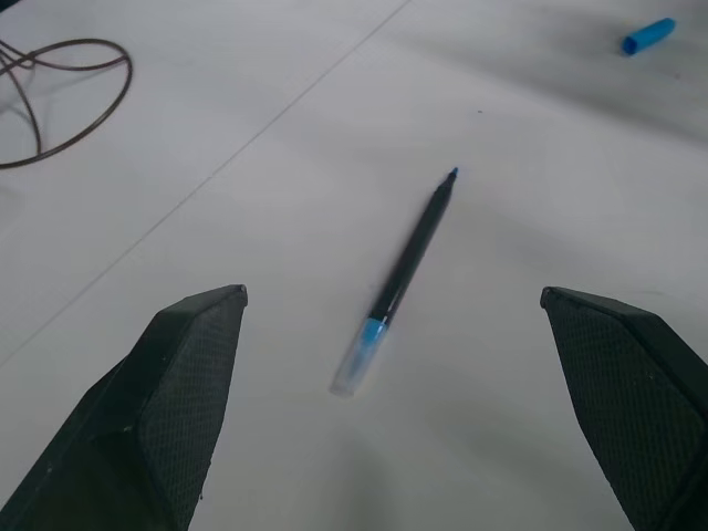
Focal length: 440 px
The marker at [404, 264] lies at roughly 21.8 centimetres from the camera.
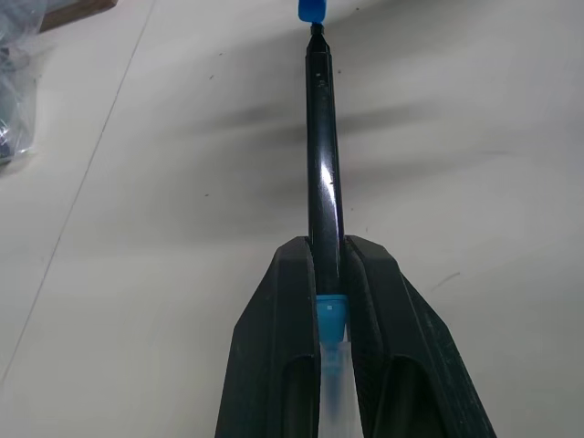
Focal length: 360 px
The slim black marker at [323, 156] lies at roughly 10.2 centimetres from the camera.
